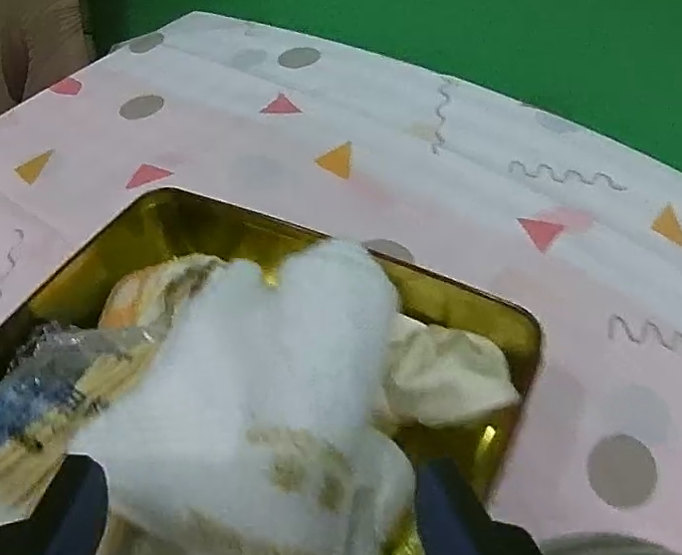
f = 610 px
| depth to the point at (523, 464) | 21.8 centimetres |
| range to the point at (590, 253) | 29.4 centimetres |
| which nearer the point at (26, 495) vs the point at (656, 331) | the point at (26, 495) |
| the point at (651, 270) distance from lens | 28.5 centimetres |
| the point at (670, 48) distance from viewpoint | 31.1 centimetres |
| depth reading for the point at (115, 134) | 37.7 centimetres |
